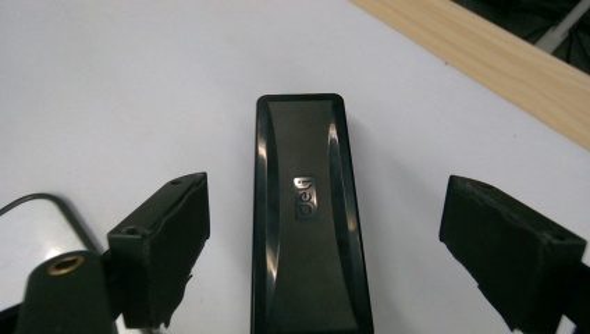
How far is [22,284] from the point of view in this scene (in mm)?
148

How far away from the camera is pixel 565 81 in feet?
0.765

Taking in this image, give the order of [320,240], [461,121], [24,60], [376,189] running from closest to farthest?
[320,240] < [376,189] < [461,121] < [24,60]

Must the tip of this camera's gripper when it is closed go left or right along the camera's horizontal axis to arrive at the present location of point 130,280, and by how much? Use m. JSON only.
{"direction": "left", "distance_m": 0.044}

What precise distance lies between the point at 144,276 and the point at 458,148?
7.30 inches

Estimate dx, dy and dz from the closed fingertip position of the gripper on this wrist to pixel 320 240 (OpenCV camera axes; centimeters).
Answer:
(0.3, 2.5, 1.9)

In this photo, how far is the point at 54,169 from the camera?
0.181 meters

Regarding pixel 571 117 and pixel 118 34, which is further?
pixel 118 34

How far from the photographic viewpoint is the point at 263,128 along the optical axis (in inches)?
6.19

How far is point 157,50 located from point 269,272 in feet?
0.617

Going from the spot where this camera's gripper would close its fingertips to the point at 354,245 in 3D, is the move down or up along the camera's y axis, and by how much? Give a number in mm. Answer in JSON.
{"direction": "down", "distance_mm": 28}

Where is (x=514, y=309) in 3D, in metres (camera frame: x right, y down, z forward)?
(0.051, 0.033, 0.070)

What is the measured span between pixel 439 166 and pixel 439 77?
0.235 ft

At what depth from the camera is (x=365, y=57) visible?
221mm

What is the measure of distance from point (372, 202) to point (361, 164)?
0.079 ft

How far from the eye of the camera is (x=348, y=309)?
0.120m

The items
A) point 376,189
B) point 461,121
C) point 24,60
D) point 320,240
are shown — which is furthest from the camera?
point 24,60

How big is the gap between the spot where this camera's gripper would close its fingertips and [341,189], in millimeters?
33

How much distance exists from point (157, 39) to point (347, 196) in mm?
192

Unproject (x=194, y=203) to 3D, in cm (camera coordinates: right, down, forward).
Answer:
(-2.8, 1.0, 8.3)

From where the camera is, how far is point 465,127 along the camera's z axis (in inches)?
7.65

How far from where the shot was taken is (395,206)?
0.559 feet

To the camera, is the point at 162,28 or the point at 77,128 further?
the point at 162,28

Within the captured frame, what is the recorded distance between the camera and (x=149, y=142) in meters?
0.189

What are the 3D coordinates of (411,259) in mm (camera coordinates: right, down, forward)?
(61, 48, 157)

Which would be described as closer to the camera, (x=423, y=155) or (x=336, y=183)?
(x=336, y=183)

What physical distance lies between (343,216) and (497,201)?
6.8cm
